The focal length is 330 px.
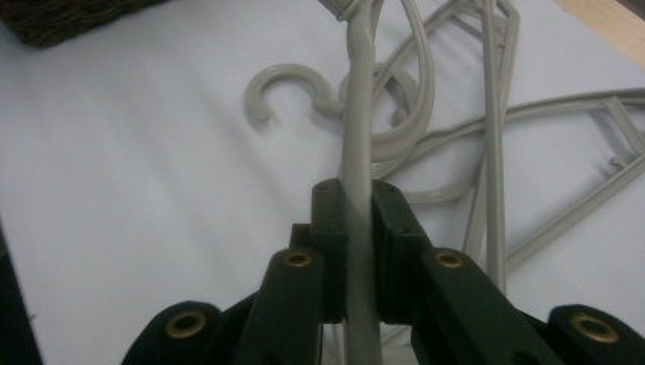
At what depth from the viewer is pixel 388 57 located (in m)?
0.290

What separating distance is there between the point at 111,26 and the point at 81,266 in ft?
0.687

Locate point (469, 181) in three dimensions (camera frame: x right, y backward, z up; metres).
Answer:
(0.104, -0.232, 0.001)

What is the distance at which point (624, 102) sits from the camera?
26.7 centimetres

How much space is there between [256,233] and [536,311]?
0.187m

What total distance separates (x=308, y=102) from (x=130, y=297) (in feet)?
0.604

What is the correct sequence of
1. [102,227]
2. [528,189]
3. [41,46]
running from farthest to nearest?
[41,46] > [528,189] > [102,227]

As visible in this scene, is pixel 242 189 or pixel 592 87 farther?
pixel 592 87

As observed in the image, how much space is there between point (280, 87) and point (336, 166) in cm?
8.4

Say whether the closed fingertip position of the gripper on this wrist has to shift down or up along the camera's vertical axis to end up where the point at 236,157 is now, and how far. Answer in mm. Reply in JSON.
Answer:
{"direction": "up", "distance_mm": 25}

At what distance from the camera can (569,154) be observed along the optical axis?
256 mm

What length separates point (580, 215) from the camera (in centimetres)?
23.3

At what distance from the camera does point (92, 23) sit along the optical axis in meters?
0.280

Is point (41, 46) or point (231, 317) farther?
point (41, 46)

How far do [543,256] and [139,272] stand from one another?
0.267 m

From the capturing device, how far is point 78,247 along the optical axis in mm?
214

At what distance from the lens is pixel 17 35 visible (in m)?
0.262

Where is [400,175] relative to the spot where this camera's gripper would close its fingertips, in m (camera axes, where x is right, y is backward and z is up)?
(0.049, -0.130, 0.012)

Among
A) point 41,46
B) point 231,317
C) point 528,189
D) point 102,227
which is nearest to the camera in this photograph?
point 231,317

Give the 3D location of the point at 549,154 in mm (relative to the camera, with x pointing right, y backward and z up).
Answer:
(177, -255, 22)

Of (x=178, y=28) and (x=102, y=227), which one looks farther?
(x=178, y=28)

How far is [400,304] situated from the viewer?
0.077 meters

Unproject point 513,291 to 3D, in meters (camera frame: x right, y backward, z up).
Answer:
(0.124, -0.213, -0.071)

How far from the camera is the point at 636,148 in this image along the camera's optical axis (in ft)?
0.843

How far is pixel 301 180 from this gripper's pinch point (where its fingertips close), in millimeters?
129

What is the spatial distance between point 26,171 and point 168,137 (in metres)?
0.099

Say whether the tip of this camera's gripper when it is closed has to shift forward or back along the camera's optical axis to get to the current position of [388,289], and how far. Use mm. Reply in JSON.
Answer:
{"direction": "back", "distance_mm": 35}
